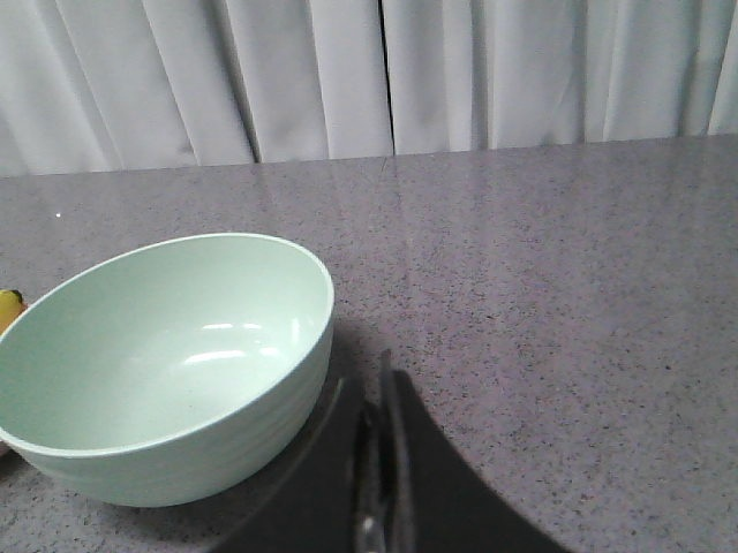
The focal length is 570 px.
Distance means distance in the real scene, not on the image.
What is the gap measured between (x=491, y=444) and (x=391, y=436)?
0.282 metres

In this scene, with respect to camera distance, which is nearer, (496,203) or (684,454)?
(684,454)

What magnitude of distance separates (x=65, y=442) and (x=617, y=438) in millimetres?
325

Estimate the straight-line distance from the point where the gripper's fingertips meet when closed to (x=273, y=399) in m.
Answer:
0.169

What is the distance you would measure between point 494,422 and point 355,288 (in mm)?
189

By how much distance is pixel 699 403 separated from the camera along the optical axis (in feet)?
1.169

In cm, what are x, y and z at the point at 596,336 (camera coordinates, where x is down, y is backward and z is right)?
(5.4, -41.9, 16.9)

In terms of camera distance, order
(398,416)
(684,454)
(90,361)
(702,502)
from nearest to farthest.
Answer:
1. (398,416)
2. (702,502)
3. (684,454)
4. (90,361)

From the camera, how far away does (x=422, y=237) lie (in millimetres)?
573

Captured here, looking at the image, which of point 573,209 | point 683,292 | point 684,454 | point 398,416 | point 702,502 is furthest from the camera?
point 573,209

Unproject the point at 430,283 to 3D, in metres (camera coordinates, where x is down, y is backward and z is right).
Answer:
(0.018, -0.502, 0.058)

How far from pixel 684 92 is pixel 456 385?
1.705ft

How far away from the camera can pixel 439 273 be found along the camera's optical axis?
0.515 m

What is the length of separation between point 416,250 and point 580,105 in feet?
1.066

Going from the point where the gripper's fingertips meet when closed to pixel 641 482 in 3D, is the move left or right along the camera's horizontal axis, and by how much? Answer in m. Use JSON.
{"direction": "right", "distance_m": 0.149}

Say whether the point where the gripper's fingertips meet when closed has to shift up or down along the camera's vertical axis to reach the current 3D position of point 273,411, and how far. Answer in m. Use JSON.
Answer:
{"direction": "down", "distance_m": 0.041}

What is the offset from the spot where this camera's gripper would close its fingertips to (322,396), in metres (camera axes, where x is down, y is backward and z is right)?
(0.062, -0.282, -0.033)

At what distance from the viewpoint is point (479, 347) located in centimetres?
42.4

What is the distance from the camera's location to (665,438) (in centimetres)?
33.8

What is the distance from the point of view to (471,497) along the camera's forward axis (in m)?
0.072

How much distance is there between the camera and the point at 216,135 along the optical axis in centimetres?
78.6

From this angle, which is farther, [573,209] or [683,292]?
[573,209]

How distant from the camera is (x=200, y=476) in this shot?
0.922 ft

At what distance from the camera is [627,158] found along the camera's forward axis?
26.59 inches

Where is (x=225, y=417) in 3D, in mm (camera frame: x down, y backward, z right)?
(70, -258, -63)

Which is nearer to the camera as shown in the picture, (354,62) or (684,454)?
(684,454)

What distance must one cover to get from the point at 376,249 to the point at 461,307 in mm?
128
